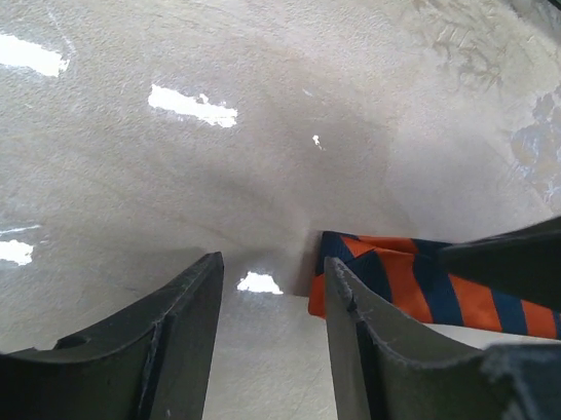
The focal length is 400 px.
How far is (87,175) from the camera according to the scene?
0.137 meters

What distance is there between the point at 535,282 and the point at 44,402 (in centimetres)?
17.8

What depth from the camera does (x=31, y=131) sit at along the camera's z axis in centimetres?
12.9

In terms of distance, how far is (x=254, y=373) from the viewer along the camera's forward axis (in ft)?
0.580

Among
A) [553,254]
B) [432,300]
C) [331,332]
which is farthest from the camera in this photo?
[432,300]

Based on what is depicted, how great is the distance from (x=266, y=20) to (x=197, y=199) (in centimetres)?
7.5

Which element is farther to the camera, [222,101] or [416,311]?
[416,311]

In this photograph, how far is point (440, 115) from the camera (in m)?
0.197

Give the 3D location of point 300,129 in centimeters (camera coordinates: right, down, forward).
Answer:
(0.8, -3.4, 16.7)

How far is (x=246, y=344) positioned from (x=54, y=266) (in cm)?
8.1

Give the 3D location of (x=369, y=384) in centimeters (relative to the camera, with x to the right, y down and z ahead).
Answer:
(1.5, 2.9, 6.6)

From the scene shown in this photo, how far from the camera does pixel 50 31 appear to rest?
0.415ft

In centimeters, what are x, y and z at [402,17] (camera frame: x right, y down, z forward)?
(5.6, -8.8, 17.9)

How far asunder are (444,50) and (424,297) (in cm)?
12.3

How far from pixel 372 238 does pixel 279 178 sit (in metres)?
0.055

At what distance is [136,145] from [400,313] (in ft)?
0.342

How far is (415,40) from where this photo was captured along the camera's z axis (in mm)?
184

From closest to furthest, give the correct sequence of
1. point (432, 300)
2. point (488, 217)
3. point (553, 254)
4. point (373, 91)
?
point (553, 254) < point (373, 91) < point (432, 300) < point (488, 217)

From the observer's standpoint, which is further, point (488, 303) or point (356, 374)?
point (488, 303)

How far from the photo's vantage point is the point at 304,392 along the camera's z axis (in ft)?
0.622

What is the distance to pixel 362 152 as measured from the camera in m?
0.181

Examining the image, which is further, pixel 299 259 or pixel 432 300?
pixel 432 300

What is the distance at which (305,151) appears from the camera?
0.170 meters
